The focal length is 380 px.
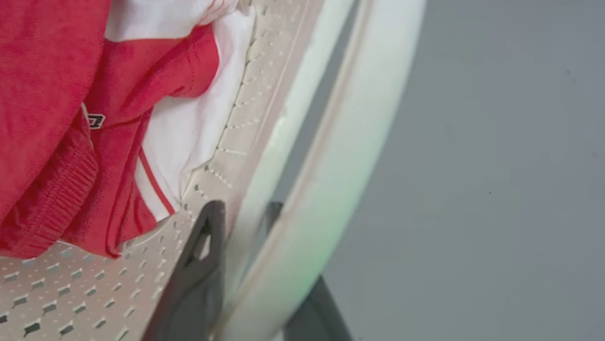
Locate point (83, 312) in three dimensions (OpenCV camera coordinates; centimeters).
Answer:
(-11.1, 7.2, 17.3)

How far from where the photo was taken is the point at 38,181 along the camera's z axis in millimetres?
173

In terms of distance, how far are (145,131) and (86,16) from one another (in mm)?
67

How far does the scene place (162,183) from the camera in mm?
217

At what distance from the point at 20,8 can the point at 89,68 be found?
0.05 metres

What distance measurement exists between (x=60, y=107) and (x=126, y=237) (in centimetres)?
8.2

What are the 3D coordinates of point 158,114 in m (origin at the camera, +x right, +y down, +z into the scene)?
(-0.087, -0.034, 0.218)

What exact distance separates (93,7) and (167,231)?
0.422 feet

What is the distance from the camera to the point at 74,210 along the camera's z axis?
0.18m

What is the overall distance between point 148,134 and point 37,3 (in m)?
0.09

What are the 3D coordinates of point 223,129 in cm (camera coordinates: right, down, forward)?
(-4.8, -2.5, 22.1)

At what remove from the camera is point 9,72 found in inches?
6.61

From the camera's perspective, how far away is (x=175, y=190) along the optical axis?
0.720 feet

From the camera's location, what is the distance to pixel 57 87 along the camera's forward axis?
174mm

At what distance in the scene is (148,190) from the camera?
0.706ft

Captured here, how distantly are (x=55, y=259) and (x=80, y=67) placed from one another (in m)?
0.11

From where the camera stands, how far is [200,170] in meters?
0.22

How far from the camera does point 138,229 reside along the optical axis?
21.3 centimetres
